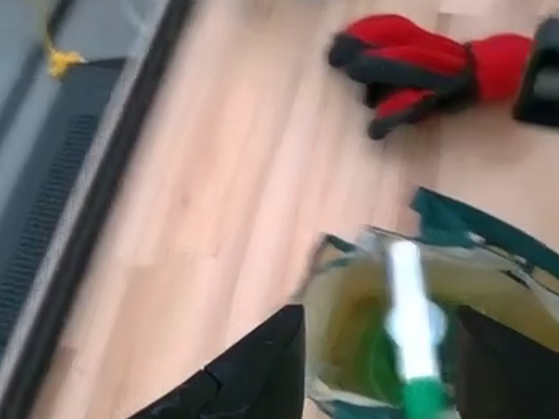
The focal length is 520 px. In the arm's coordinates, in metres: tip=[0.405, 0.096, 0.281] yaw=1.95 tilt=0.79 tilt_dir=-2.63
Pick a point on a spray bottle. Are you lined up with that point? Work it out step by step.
Spray bottle: pixel (412, 347)
Going straight down, the gripper lands at: (397, 411)
Gap right in the image ~ 0.009 m
Gap up in the image ~ 0.021 m
Image right, in the arm's axes = (cos(yaw), sin(yaw)) = (cos(1.95), sin(1.95)) = (-0.370, 0.929)
Image up, in the arm's axes = (-sin(yaw), cos(yaw)) = (-0.929, -0.370)
Move = gap right * image right + gap up * image up = 0.009 * (-0.370, 0.929) + 0.021 * (-0.929, -0.370) = (-0.023, 0.001) m
Target = tip + move = (0.405, 0.096) + (-0.023, 0.001) = (0.382, 0.097) m
Length of the move = sqrt((-0.023)**2 + 0.001**2) = 0.023 m
Lined up (within 0.02 m)? 0.023 >= 0.02, so no
